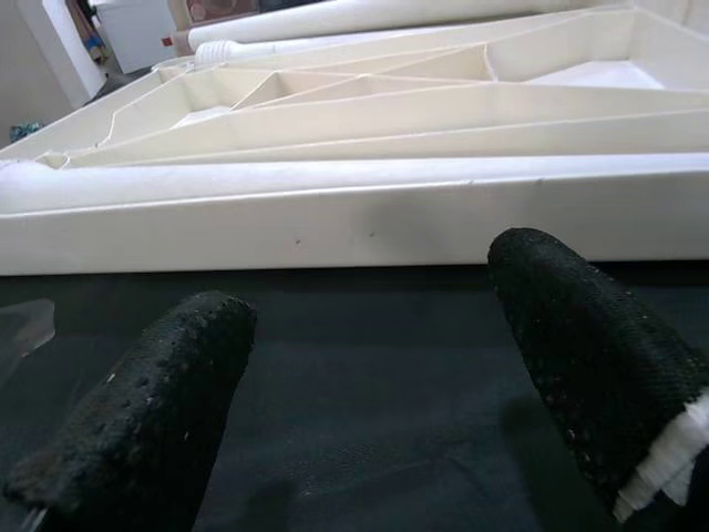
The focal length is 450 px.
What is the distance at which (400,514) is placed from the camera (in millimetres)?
108

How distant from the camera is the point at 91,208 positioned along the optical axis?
0.20m

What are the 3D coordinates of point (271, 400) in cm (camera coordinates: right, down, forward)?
(-2.9, 4.3, 14.2)

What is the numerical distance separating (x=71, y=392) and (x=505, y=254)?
0.521 feet

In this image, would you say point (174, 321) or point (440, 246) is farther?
point (440, 246)

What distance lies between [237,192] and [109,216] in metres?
0.06

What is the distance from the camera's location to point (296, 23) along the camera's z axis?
46.2 cm

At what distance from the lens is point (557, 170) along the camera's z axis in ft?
0.52

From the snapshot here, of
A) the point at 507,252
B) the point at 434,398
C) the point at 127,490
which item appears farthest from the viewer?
the point at 434,398

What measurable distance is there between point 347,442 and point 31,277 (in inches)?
8.22

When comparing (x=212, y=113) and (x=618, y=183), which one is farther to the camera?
(x=212, y=113)

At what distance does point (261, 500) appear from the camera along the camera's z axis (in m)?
0.12

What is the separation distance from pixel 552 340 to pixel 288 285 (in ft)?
0.43

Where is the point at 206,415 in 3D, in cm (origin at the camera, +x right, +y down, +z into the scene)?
(-2.6, 2.5, 7.4)

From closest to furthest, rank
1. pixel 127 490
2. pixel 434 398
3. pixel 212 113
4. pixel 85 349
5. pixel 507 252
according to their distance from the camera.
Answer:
pixel 127 490
pixel 507 252
pixel 434 398
pixel 85 349
pixel 212 113

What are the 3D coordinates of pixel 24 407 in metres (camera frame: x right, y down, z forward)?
(-0.121, 0.051, 0.159)

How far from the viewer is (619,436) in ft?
0.20

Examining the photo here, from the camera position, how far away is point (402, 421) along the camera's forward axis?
0.424 ft

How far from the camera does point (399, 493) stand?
0.370 ft

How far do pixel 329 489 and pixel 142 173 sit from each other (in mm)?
174

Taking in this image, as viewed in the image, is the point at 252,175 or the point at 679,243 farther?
the point at 252,175

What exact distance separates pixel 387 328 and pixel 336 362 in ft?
0.07

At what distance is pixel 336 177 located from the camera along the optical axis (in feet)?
0.61
